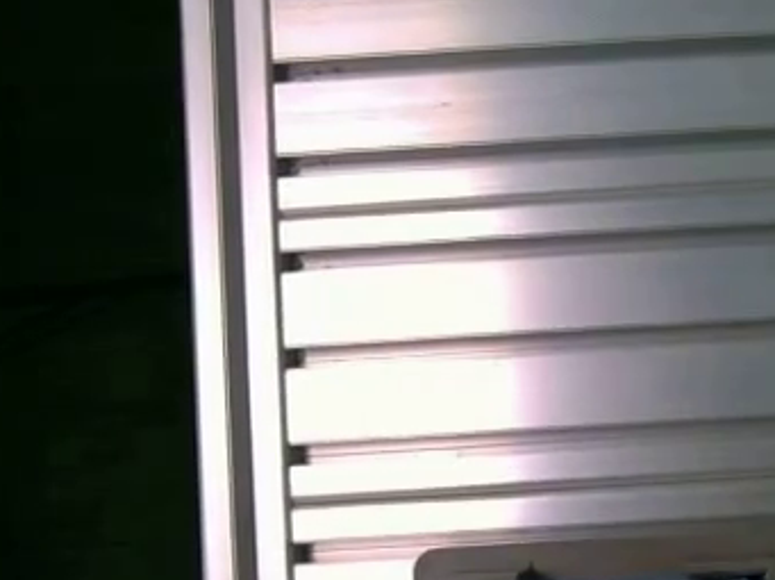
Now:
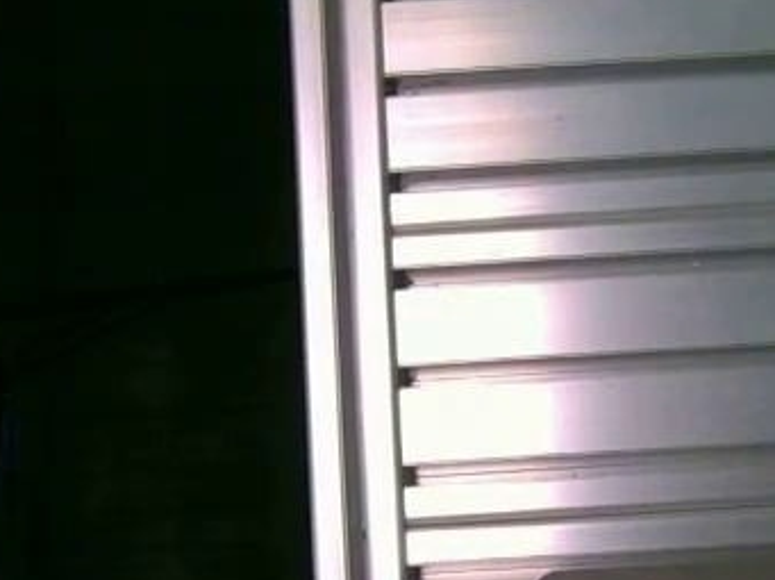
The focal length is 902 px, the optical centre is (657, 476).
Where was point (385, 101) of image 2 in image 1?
[273, 87]
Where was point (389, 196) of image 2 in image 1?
[277, 181]
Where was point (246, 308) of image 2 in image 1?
hidden
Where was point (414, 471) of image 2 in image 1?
[304, 451]
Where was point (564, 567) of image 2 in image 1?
[449, 544]
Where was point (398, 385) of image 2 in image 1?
[286, 366]
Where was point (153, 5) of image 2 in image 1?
[118, 0]
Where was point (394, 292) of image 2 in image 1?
[281, 274]
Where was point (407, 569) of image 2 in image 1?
[294, 547]
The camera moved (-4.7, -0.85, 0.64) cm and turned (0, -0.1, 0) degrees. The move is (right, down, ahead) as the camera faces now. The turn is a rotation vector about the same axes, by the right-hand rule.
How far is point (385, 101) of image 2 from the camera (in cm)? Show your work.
Match in image 1: (273, 87)
Lens distortion: small
With the camera's turn undone = (273, 87) rotated by (0, 0.1, 0) degrees = (275, 87)
Parallax in x = 275 − 385 = -110 px
Pixels from centre = 275 − 657 = -382 px
Depth = (focal length × move right − pixels from centre × move ahead) ÷ parallax = (902 × (-4.7) − (-382) × 0.64) ÷ (-110) = (-4239.4 − (-244.48)) ÷ (-110) = -3994.92 ÷ (-110) = 36.3 cm
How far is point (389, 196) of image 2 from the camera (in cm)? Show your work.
Match in image 1: (277, 181)
Lens distortion: small
With the camera's turn undone = (277, 181) rotated by (0, 0.1, 0) degrees = (279, 181)
Parallax in x = 279 − 389 = -110 px
Pixels from centre = 279 − 657 = -378 px
Depth = (focal length × move right − pixels from centre × move ahead) ÷ parallax = (902 × (-4.7) − (-378) × 0.64) ÷ (-110) = (-4239.4 − (-241.92)) ÷ (-110) = -3997.48 ÷ (-110) = 36.3 cm
